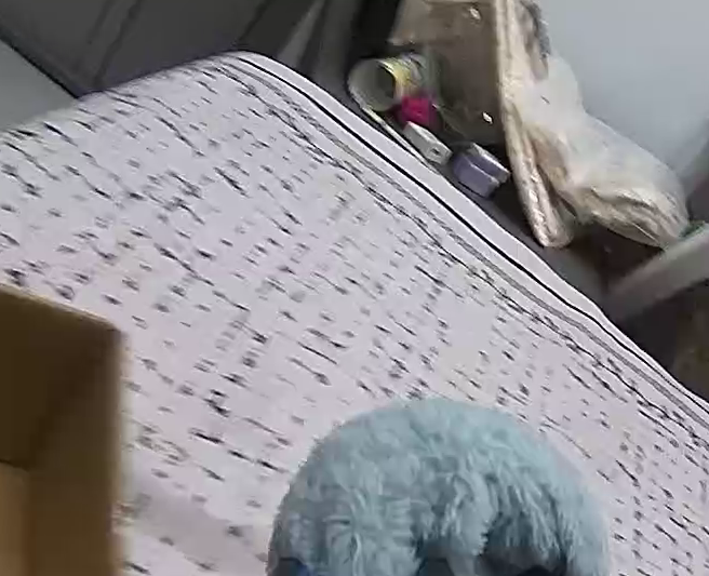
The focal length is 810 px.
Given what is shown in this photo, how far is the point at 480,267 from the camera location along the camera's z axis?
725 millimetres

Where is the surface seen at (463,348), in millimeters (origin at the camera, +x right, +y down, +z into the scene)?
(82, 45, 610)

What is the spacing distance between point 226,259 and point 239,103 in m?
0.220

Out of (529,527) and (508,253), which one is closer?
(529,527)

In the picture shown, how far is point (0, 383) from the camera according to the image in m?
0.278

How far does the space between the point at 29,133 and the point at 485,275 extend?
0.415m

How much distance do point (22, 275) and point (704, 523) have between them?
559 mm

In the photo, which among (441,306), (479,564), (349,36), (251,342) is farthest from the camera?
(349,36)

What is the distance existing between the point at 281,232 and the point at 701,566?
41.3cm

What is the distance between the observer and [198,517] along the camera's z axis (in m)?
0.348

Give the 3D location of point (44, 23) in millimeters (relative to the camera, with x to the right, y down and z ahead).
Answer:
(-601, -532, 1444)

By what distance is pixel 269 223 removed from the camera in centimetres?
57.0

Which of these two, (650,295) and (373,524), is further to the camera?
(650,295)

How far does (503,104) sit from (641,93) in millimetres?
368

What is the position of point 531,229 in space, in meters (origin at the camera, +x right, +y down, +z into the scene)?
(0.207, -0.071, 0.937)

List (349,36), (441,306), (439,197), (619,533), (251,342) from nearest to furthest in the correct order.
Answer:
(251,342), (619,533), (441,306), (439,197), (349,36)

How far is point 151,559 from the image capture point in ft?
1.079

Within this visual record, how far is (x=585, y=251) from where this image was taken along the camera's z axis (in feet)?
3.379

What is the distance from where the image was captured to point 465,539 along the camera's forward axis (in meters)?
0.152

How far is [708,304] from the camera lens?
3.646 feet

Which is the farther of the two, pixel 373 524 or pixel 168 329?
pixel 168 329

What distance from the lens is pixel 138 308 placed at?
431 mm

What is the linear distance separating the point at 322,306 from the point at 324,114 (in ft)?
0.943
